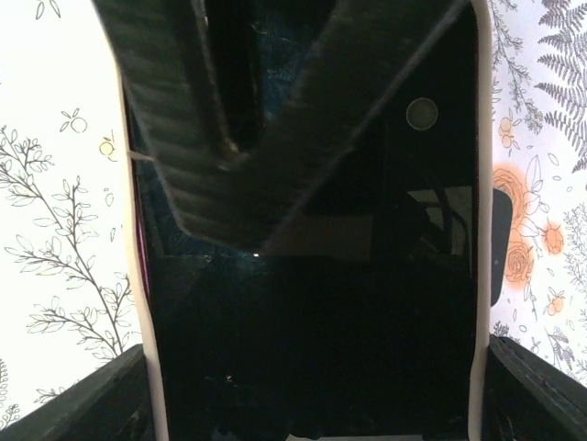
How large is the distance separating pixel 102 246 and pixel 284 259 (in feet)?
0.360

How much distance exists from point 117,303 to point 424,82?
0.143 metres

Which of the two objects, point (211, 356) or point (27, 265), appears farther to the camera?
point (27, 265)

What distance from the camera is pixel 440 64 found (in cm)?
7.5

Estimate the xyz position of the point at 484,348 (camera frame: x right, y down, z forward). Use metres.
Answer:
(0.042, 0.028, 0.084)

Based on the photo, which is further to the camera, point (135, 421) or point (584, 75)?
point (584, 75)

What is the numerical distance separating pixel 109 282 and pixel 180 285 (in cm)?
9.5

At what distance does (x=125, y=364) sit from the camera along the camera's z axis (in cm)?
8.0

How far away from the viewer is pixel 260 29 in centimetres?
7.7

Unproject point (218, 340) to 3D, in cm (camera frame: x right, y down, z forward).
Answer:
(-1.5, 2.5, 8.2)

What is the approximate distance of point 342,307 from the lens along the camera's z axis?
0.081m

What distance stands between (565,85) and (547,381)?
275 mm

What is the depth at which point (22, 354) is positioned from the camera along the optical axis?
150 millimetres

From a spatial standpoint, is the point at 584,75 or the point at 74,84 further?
the point at 584,75

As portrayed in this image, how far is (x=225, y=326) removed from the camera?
0.082 m

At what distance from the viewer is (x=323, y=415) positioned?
0.084 m

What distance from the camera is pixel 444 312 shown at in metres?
0.081
